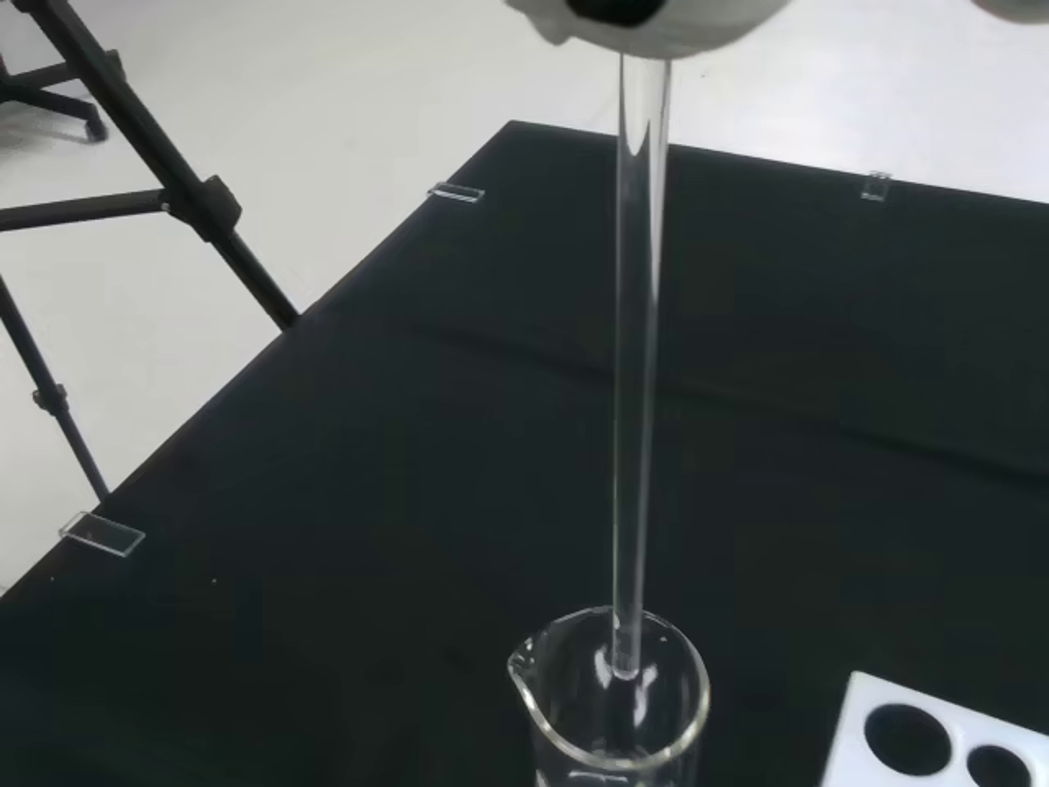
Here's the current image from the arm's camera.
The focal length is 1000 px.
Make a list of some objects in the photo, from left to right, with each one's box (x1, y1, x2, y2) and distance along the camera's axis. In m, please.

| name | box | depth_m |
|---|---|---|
| black tripod | [0, 0, 298, 498] | 0.684 |
| clear glass beaker | [508, 607, 710, 787] | 0.415 |
| white rack with holes | [823, 672, 1049, 787] | 0.365 |

